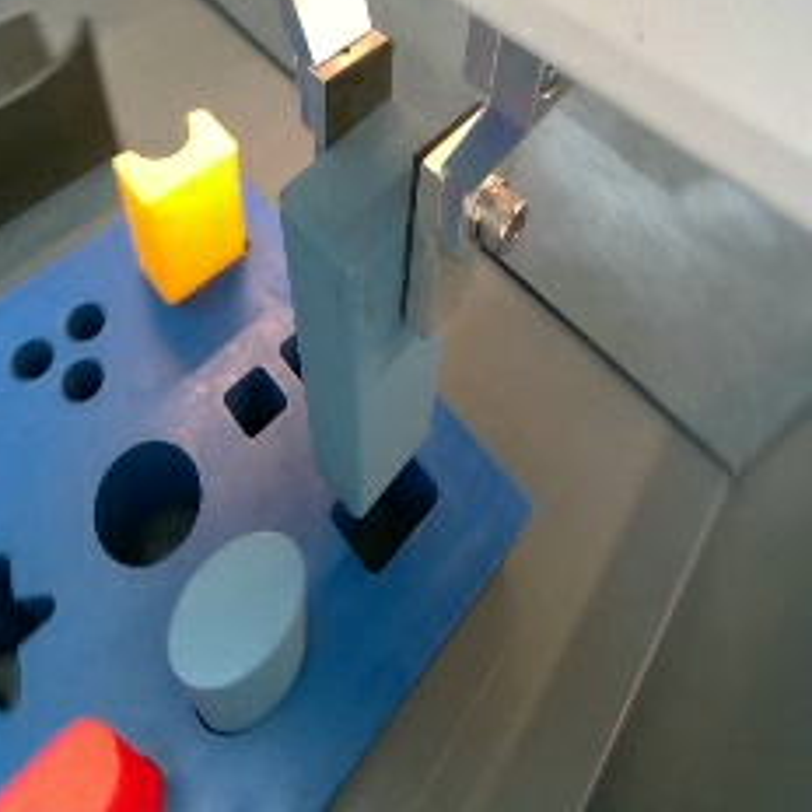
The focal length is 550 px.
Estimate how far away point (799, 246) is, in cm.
29.6
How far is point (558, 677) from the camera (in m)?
0.253
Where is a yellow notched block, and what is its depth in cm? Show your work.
Pixel: (183, 211)
Edge pixels: (131, 221), (239, 191)
Size in pixels = √((239 - 131)² + (221 - 191)²) = 112 px
Real size ≈ 5.1 cm
Distance = focal length × real size / size in pixels = 550 × 5.1 / 112 = 25.0 cm
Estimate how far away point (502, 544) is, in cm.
22.9
